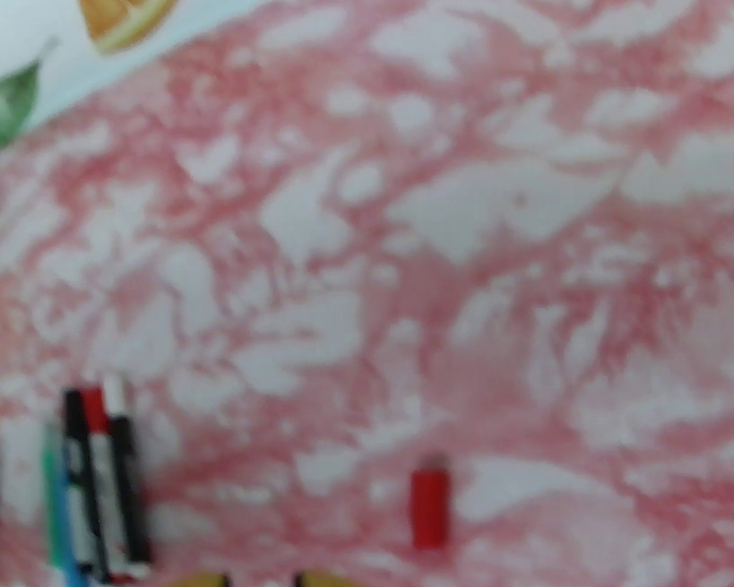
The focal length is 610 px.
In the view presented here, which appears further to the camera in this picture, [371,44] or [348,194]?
[371,44]

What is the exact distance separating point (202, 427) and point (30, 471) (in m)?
0.191

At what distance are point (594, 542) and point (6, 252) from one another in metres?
0.600

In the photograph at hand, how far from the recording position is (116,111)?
21.34 inches

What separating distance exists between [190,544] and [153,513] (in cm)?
3.7

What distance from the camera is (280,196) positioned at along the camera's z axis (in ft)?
1.296

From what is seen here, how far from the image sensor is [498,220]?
318 millimetres

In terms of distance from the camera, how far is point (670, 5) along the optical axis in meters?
0.309

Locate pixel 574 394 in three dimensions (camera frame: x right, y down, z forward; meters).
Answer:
(0.100, 0.046, 0.268)

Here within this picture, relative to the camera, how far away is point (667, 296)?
0.863 ft

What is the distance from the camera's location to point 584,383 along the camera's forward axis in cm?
26.8

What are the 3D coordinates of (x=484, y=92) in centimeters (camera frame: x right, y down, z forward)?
(7.6, -12.3, 35.1)

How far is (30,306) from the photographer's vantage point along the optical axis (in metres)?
0.491

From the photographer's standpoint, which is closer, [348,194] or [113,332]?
[348,194]

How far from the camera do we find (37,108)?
0.641m

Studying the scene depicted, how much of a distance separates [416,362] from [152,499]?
192 mm

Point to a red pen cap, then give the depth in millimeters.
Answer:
(430,507), 267 millimeters

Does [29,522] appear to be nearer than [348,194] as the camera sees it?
No
